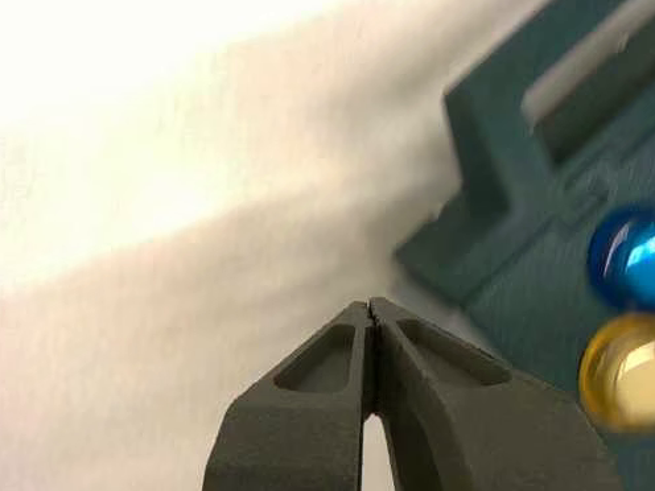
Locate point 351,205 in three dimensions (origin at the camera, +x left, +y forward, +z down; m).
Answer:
(-0.010, 0.236, -0.017)

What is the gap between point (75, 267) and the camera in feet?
0.759

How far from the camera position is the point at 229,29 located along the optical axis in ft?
0.737

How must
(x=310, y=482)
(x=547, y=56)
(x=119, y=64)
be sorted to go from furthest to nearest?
(x=119, y=64) → (x=547, y=56) → (x=310, y=482)

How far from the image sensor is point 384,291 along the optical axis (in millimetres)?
242

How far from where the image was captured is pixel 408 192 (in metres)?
0.237

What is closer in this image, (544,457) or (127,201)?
(544,457)

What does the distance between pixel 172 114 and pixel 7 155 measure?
6.7cm

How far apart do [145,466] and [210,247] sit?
9.7cm

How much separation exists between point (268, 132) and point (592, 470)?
18.5 centimetres

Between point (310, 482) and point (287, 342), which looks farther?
point (287, 342)

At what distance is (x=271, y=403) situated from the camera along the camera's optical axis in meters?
0.085

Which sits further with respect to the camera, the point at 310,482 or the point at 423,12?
the point at 423,12

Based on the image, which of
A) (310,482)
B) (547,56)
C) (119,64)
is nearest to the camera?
(310,482)

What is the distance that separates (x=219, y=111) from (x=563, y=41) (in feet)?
0.423

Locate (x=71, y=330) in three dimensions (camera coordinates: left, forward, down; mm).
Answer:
(104, 234, 35)

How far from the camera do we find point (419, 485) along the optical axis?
10.7 cm

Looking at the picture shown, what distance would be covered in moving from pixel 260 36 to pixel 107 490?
0.652 ft

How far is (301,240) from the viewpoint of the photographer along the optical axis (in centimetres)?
23.7

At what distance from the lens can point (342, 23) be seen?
8.96 inches

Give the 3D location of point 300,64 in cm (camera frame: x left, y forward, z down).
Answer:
(1.1, 22.8, -7.3)

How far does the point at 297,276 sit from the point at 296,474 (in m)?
0.169

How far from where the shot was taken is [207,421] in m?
0.243
